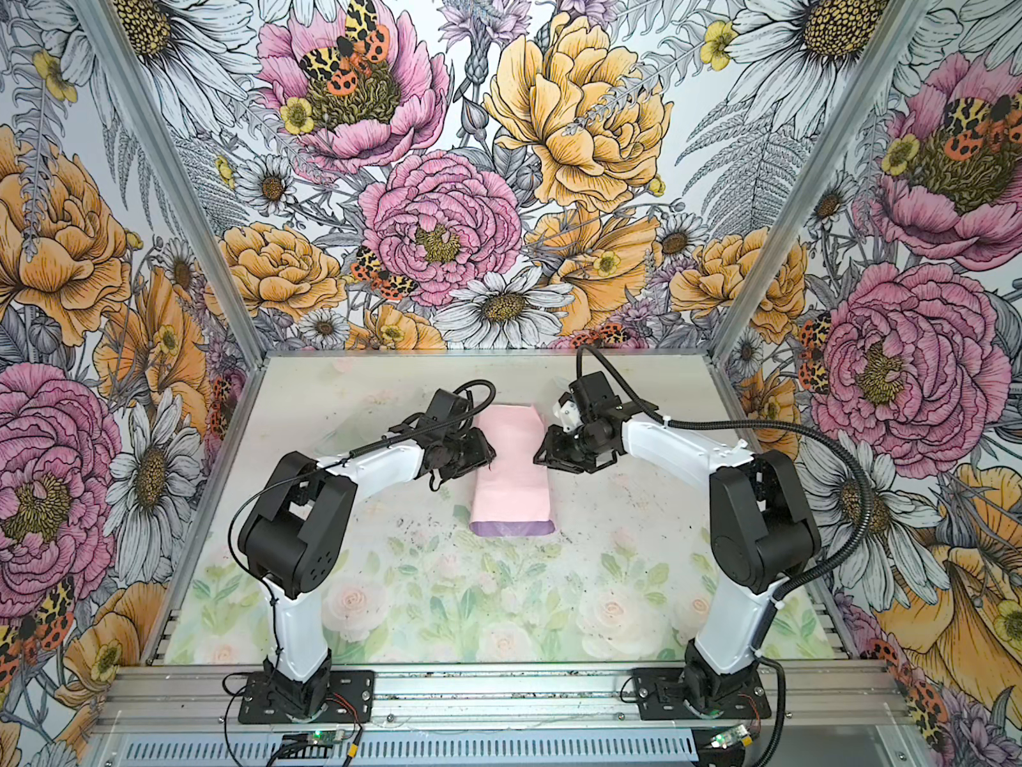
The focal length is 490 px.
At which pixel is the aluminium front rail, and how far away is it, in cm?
(863, 725), 74.8 cm
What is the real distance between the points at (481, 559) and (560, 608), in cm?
16.0
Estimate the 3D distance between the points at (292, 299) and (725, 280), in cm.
102.1
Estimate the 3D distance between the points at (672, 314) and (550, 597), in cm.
75.5
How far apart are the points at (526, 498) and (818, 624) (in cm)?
53.3
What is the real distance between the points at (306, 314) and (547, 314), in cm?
59.5
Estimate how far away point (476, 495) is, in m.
0.904
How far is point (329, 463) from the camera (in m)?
0.551
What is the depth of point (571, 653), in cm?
79.9
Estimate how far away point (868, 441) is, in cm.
82.5
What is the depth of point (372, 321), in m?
1.218
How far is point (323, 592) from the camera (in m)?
0.857
